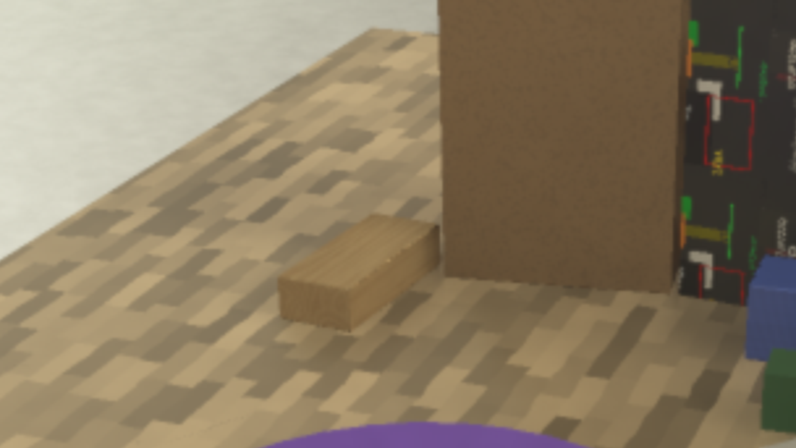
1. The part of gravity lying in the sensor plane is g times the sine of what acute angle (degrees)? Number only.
69
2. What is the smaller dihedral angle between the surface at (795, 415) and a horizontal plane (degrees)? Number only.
90
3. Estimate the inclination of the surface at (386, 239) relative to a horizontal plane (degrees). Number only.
1
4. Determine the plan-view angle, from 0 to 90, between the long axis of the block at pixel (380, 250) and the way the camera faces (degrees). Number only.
29
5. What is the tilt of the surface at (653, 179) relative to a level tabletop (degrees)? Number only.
90
